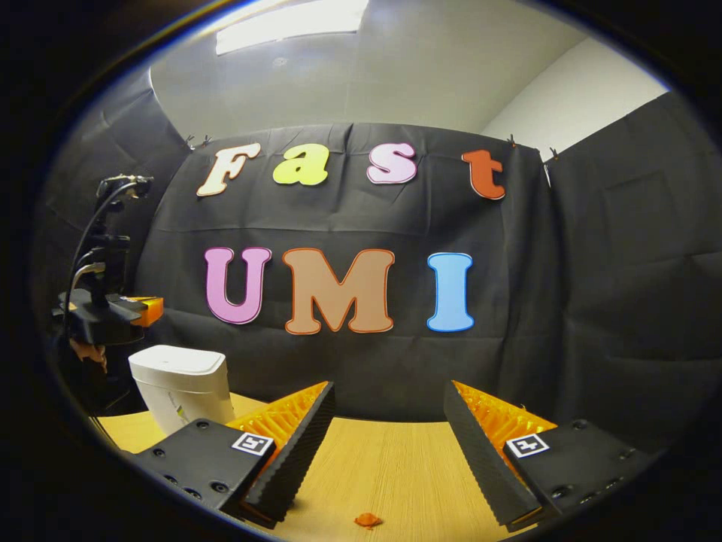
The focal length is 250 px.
### how far away is pixel (576,383) from the camera in this shot
Report lengths in mm.
Approximately 523 mm

### In this picture, how far from the camera is pixel (574,239)? Report lengths in mm.
Approximately 680 mm

### Compute the depth of pixel (289,386) in camera coordinates. Report lengths in mm.
Approximately 702 mm

### How far is pixel (576,383) away from pixel (372,214)? Report lengths in mm.
Approximately 988 mm

### Which sits in front relative to the camera, pixel (358,431) or pixel (399,212)?
Pixel (358,431)

### How far away does pixel (372,214) sit from the point where this was shot? Report lengths in mm.
Approximately 795 mm

